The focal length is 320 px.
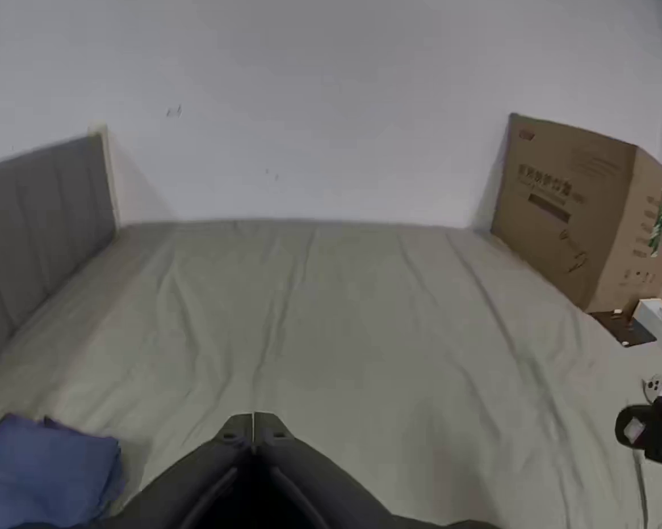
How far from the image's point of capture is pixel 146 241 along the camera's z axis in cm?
89.0

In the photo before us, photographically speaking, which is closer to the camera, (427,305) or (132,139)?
(427,305)

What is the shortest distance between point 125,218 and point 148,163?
0.24 metres

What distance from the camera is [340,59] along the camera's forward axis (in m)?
0.93

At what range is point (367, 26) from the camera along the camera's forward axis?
89.0 cm

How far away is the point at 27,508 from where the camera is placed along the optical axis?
18.0cm

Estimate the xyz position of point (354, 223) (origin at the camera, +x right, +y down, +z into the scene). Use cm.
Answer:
(8.7, -14.8, 115.9)

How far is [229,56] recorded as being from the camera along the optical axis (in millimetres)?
861

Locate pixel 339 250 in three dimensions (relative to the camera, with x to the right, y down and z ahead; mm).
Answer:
(24, -39, 926)

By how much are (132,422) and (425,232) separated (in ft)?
3.50

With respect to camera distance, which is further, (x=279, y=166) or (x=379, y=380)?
(x=279, y=166)

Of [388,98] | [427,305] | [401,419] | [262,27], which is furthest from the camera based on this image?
[388,98]

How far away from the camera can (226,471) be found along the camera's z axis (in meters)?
0.07

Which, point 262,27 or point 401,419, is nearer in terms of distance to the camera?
point 401,419

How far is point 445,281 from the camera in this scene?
830mm

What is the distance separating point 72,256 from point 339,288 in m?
0.72

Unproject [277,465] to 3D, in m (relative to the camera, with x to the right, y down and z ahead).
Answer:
(-0.012, 0.053, 0.074)

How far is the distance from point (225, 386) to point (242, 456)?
0.41m

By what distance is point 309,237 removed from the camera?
3.268 ft

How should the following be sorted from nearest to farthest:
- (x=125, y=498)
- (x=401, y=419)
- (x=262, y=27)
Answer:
1. (x=125, y=498)
2. (x=401, y=419)
3. (x=262, y=27)

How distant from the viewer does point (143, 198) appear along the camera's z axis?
1.01 m

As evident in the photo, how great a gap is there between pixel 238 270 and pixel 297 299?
0.19 m

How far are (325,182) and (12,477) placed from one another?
1.13m
